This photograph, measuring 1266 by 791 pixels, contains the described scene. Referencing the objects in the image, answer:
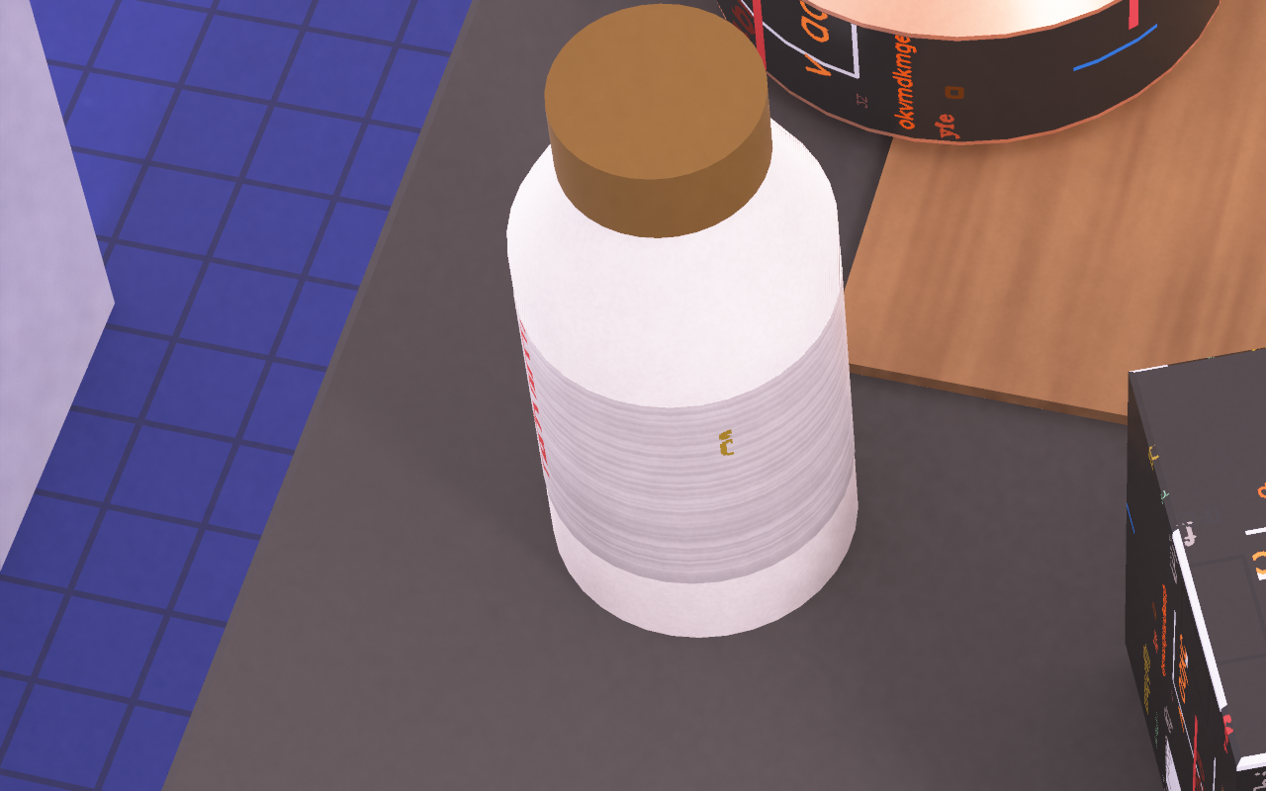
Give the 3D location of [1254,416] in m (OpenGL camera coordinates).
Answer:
(0.083, -0.003, -0.642)

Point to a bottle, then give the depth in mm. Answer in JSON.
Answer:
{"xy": [683, 330], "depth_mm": 655}

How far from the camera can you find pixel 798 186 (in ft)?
2.167

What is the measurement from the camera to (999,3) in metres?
0.732

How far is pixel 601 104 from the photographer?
0.644 metres

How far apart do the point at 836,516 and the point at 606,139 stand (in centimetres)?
9.2

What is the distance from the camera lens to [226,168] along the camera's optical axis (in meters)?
1.725

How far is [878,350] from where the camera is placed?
739 millimetres

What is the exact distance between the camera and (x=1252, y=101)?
2.496 ft

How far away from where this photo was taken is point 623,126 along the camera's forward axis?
2.106 feet

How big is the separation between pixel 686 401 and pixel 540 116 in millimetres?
120

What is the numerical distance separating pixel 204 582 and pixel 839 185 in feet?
2.910

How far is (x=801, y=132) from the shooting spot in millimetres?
767

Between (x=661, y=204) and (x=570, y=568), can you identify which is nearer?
(x=661, y=204)

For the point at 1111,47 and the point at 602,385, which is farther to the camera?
the point at 1111,47

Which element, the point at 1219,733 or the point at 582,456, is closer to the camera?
the point at 1219,733

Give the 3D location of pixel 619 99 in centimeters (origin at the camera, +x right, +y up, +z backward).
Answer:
(-0.2, 4.0, -64.5)

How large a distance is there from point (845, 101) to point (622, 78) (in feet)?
0.374
